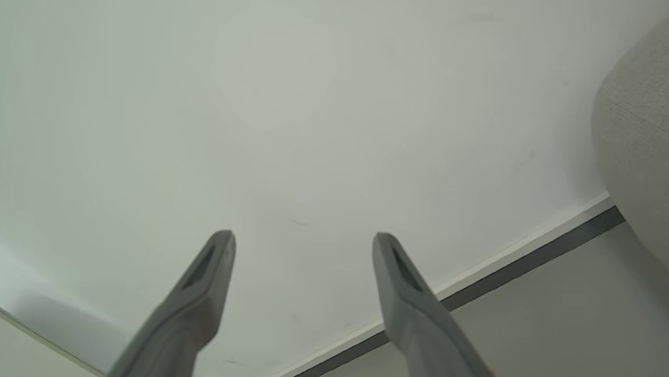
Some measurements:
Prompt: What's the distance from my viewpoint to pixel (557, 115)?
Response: I'd say 21.4 inches.

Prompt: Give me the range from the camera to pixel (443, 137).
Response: Its depth is about 22.5 inches.

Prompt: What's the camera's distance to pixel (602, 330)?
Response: It's roughly 20.4 inches from the lens.

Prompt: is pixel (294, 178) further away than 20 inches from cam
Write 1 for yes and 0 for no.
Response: 1

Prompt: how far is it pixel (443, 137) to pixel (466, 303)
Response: About 14.5 inches.

